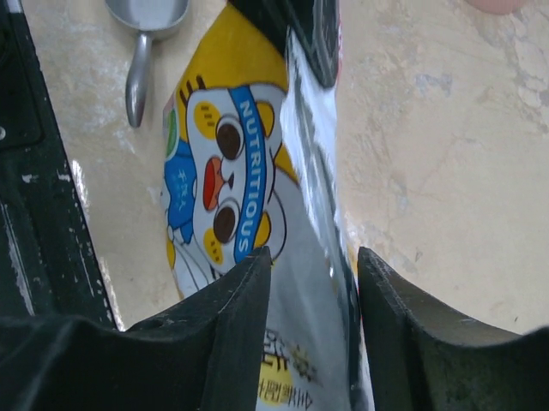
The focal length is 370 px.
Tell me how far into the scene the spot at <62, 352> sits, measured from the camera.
34 mm, roughly.
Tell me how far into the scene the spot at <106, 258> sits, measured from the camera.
395 mm, roughly.
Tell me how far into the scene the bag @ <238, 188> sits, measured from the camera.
205 mm, roughly.
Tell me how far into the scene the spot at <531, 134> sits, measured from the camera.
487 mm, roughly.
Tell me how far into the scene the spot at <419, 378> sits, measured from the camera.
59 mm, roughly.
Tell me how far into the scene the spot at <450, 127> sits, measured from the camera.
467 mm, roughly.
